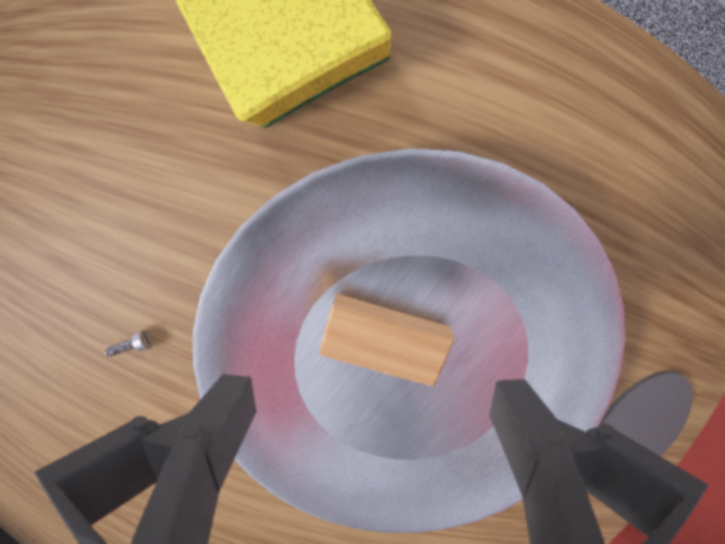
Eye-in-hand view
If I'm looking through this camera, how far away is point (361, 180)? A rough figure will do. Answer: Approx. 13 cm.
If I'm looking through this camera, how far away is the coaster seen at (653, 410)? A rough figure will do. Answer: Approx. 17 cm.
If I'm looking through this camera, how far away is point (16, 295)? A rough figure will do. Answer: Approx. 18 cm.
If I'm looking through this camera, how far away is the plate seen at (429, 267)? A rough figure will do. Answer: Approx. 16 cm.
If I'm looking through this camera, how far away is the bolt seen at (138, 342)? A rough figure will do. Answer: Approx. 17 cm.
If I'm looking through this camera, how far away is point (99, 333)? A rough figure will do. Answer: Approx. 18 cm.
